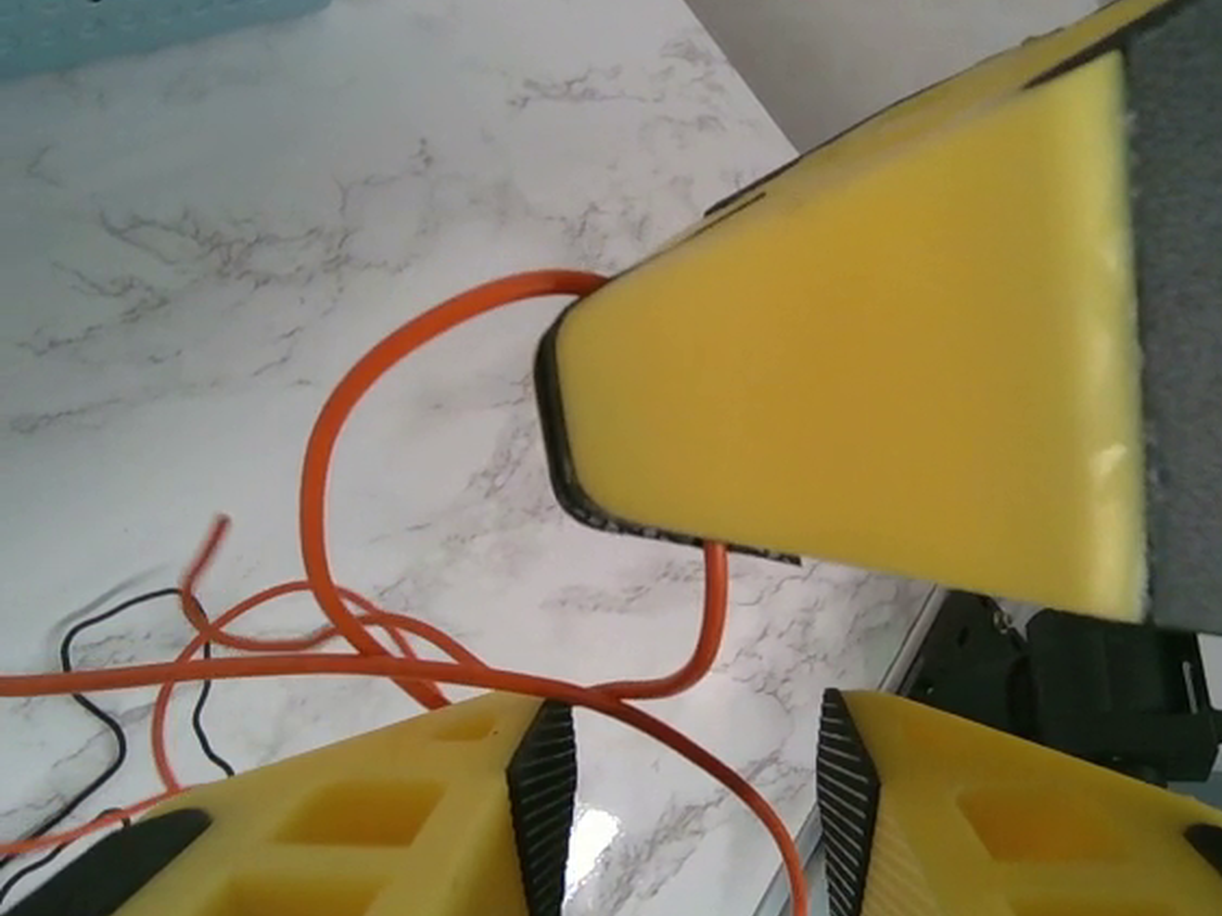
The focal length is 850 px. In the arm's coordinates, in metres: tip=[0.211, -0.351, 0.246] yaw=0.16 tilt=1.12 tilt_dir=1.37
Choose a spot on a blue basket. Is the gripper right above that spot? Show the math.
Blue basket: pixel (74, 5)
Going straight down, the gripper lands at: (700, 734)
Error right in the picture ≈ -0.130 m
Error up in the picture ≈ 0.251 m
Picture right, in the arm's axes = (cos(yaw), sin(yaw)) = (cos(0.16), sin(0.16)) = (0.987, 0.159)
Picture up, in the arm's axes = (-sin(yaw), cos(yaw)) = (-0.159, 0.987)
Move = error right × picture right + error up × picture up = -0.130 × (0.987, 0.159) + 0.251 × (-0.159, 0.987) = (-0.168, 0.227) m
New position = tip + move = (0.211, -0.351) + (-0.168, 0.227) = (0.043, -0.124) m
Length of the move = √((-0.168)² + 0.227²) = 0.282 m
Lined up (within 0.02 m)? 0.282 ≥ 0.02, so no
